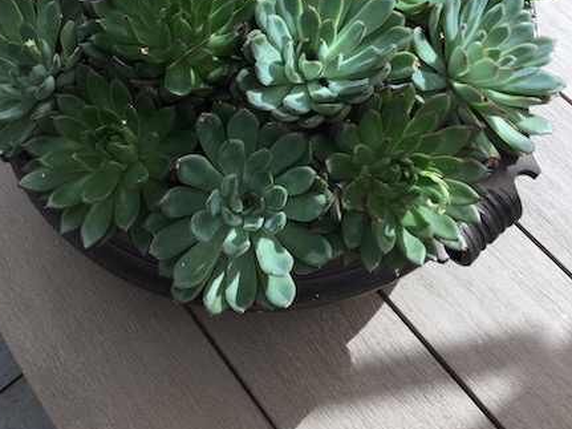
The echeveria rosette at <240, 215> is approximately 14.3 cm in width.
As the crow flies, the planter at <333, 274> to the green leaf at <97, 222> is 18.5 cm.
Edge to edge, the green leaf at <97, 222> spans 2.0 cm.
